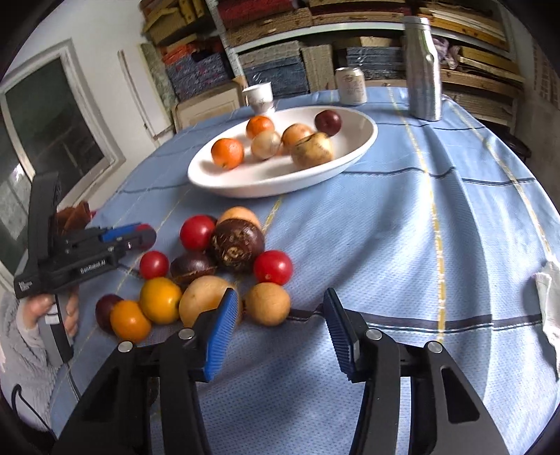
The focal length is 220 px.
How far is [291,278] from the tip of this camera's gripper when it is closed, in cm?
2.5

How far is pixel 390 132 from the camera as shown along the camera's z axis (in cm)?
26.9

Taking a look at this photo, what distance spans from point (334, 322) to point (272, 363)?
49 millimetres

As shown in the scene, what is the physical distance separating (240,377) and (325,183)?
191 mm

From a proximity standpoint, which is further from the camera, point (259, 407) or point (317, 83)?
point (317, 83)

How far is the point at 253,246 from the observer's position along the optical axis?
0.492 feet

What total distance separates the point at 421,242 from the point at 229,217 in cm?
15.4

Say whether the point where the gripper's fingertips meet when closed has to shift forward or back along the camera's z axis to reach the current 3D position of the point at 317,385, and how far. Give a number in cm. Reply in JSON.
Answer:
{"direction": "back", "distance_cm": 3.2}

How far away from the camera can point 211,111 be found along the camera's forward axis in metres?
1.23

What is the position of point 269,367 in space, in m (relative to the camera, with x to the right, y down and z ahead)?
(-0.007, 0.074, 0.108)

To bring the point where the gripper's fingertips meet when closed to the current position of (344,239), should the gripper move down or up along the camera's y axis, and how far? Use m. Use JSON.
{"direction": "up", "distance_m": 0.035}

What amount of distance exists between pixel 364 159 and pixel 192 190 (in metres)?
0.24

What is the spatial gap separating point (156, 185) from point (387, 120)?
0.45 m

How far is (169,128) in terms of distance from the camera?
136.2 centimetres

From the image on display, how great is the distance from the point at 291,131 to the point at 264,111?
297 mm

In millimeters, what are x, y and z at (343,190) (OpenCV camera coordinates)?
(61, -47, 202)

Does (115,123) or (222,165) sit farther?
(115,123)

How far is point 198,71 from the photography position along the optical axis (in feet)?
3.73

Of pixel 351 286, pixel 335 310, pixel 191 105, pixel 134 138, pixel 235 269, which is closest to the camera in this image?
pixel 335 310

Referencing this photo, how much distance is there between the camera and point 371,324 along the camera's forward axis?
0.370ft

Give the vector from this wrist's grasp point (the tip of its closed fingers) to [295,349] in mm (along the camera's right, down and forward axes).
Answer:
(7, 26, -18)

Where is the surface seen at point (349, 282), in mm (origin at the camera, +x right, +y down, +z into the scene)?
(45, 29, 136)

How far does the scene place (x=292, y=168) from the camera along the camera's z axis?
0.785 feet

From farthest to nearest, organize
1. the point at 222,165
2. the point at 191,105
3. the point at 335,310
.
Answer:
the point at 191,105 > the point at 222,165 > the point at 335,310

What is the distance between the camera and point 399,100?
38.2cm

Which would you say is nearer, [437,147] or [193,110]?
[437,147]

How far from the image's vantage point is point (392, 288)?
0.12 m
